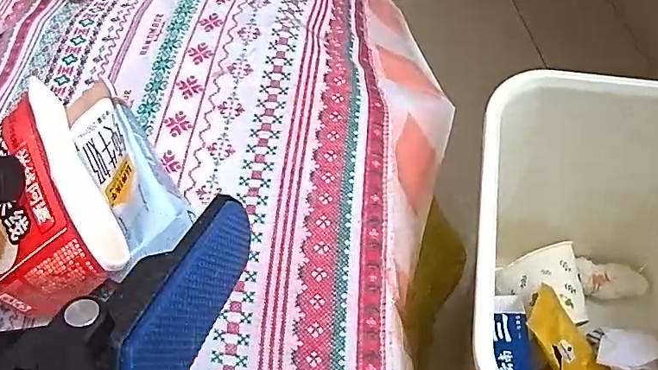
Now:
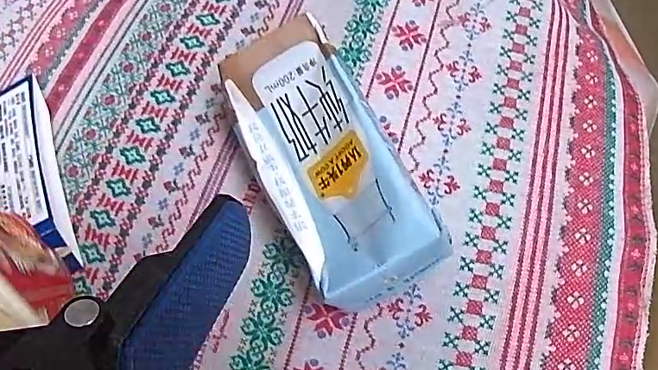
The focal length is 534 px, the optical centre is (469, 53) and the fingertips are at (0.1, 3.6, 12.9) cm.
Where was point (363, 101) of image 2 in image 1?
[140, 136]
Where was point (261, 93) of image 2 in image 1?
[76, 140]
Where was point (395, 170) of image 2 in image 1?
[152, 177]
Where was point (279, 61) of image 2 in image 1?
[87, 115]
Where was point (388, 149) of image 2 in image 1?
[149, 164]
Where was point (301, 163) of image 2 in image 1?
[101, 185]
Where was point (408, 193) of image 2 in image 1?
[159, 191]
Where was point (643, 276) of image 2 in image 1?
[383, 251]
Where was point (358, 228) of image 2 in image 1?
[130, 222]
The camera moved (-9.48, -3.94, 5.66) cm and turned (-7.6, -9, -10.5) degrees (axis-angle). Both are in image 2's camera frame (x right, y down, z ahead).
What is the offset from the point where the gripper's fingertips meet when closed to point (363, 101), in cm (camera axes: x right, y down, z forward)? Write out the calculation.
Match in image 1: (140, 136)
Lens distortion: too large to triangulate
Depth ≈ 20.9 cm
Right of the camera = (x - centre x) * depth / focal length = (363 - 469) * 20.9 / 534 = -4.1 cm
Down from the camera = (y - centre y) * depth / focal length = (101 - 53) * 20.9 / 534 = 1.9 cm
Offset = (right, down, depth) - fingertips = (-4.1, 1.9, 20.9) - (0.1, 3.6, 12.9) = (-4.2, -1.7, 8.0) cm
If I closed now, would that point be between the fingertips? no
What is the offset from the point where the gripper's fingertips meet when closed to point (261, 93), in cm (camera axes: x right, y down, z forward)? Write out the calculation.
Match in image 1: (76, 140)
Lens distortion: large, but it has little effect on this depth
With the camera's turn undone = (76, 140) rotated by (7.6, 9, 10.5) degrees = (192, 5)
Parallax in y = 5 - 93 = -88 px
Pixels from centre = 5 - 53 = -48 px
Depth = (focal length * move down - pixels from centre * move ahead) / parallax = (534 * (-3.94) - (-48) * 5.66) / (-88) = (-2103.96 - (-271.68)) / (-88) = -1832.28 / (-88) = 20.8 cm
Right of the camera ≈ -8.6 cm
Down from the camera ≈ 1.7 cm
Offset = (right, down, depth) - fingertips = (-8.6, 1.7, 20.8) - (0.1, 3.6, 12.9) = (-8.7, -1.9, 7.9) cm
If I closed now, would that point be between the fingertips? no
